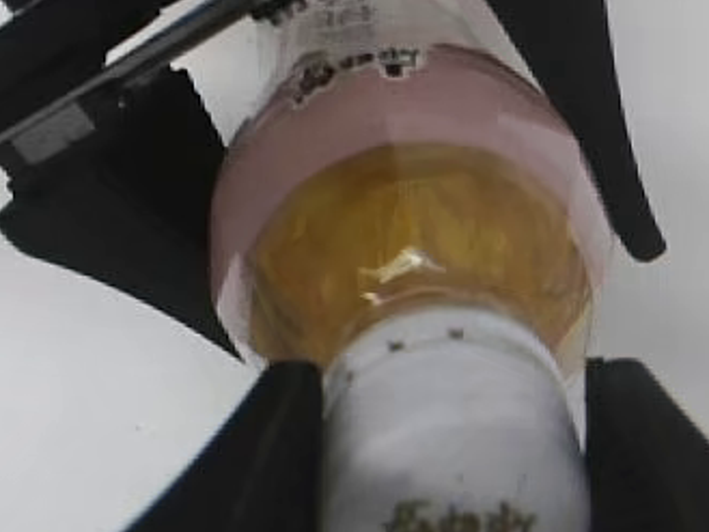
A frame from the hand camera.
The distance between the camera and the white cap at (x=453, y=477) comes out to 99 millimeters.
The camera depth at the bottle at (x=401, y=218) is 126 millimeters.
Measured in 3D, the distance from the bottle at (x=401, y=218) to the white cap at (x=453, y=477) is 38 millimeters.
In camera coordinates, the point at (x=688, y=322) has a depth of 319 millimeters.
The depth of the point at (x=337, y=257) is 128 millimeters.
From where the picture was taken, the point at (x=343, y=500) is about 102 millimeters away.
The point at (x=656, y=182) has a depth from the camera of 316 millimeters.
